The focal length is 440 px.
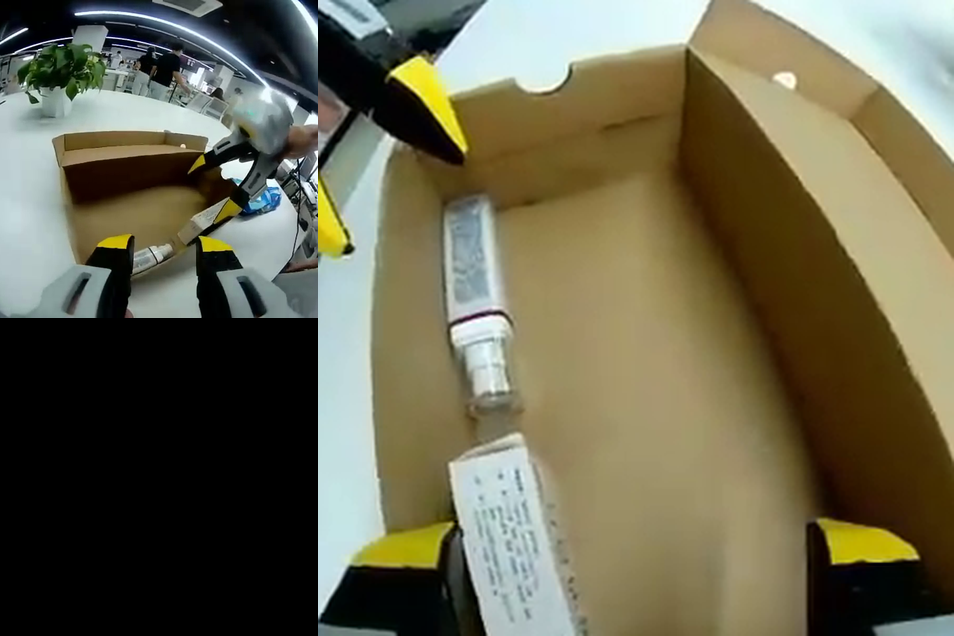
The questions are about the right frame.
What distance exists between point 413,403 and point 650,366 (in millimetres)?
109

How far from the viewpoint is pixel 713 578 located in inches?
6.25

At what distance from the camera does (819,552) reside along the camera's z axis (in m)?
0.089

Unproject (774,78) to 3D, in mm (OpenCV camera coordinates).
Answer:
(84, -146, 232)

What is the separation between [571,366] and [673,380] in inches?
1.92

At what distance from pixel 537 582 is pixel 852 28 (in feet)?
1.989

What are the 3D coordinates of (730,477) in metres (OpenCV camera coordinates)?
(0.041, 0.069, 0.180)

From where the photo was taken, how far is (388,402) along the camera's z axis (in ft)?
0.386

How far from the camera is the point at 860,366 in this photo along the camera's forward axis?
137 millimetres

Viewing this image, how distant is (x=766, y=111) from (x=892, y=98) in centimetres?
14.4

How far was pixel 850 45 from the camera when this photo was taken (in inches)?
15.11

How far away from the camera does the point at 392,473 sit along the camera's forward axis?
0.107 m

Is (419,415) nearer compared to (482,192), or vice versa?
(419,415)

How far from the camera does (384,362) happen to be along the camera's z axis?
0.122m

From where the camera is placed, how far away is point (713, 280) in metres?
0.228

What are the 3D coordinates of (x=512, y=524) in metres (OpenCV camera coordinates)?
(-0.037, 0.060, 0.117)

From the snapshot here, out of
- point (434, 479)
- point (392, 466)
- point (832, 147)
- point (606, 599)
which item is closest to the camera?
point (392, 466)

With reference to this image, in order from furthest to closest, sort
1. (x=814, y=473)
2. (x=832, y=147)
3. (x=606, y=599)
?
(x=832, y=147) > (x=814, y=473) > (x=606, y=599)

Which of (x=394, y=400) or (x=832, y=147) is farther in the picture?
(x=832, y=147)

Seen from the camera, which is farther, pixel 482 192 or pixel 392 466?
pixel 482 192

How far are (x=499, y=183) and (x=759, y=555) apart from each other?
23.0 cm

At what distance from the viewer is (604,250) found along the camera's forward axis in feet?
0.784

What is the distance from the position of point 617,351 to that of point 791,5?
1.700 feet
